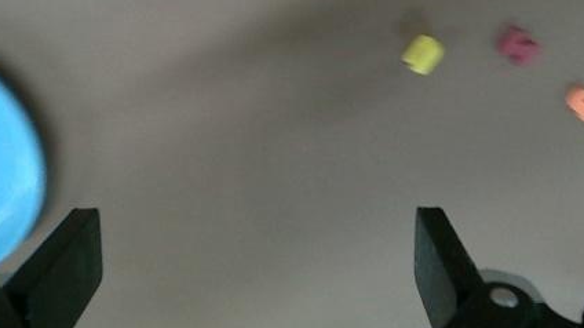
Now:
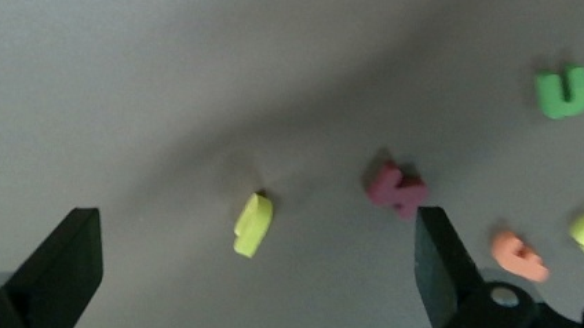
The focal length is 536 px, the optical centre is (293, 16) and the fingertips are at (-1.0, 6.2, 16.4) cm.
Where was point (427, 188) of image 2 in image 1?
[537, 47]
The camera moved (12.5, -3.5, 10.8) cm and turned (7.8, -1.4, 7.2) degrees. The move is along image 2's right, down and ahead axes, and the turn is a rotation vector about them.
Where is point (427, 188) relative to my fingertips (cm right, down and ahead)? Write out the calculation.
Same point in image 1: (537, 47)
Lens distortion: small
With the camera's turn undone = (537, 47) rotated by (-7.8, 1.4, -7.2) degrees = (563, 89)
Shift in x = 563 - 427 = 136 px
Pixels from centre = 563 - 293 = 270 px
Depth = (focal length * move right - pixels from centre * move ahead) / shift = (536 * 12.5 - 270 * 10.8) / 136 = (6700 - 2916) / 136 = 3784 / 136 = 27.8 cm
Right of the camera = (x - centre x) * depth / focal length = (427 - 293) * 27.8 / 536 = 7.0 cm
Down from the camera = (y - centre y) * depth / focal length = (188 - 16) * 27.8 / 536 = 8.9 cm
Offset = (right, down, depth) - fingertips = (7.0, 8.9, 27.8) - (-1.0, 6.2, 16.4) = (8.0, 2.7, 11.4) cm
Is that point where the fingertips would close? no
